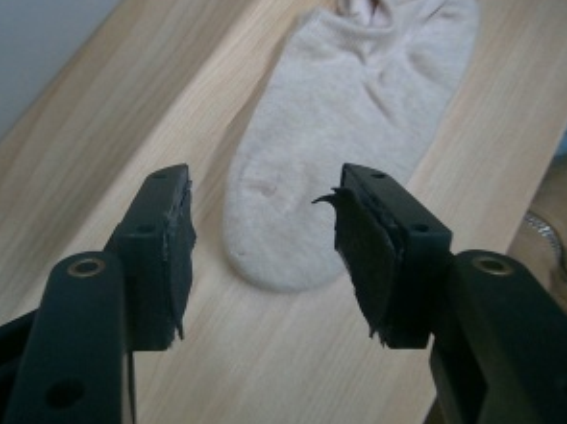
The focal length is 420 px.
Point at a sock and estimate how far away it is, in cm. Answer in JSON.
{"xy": [339, 119], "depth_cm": 19.7}
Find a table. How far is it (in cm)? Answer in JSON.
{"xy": [118, 148], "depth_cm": 17.3}
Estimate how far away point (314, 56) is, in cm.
19.8
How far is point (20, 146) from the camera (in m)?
0.165
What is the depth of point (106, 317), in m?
0.062
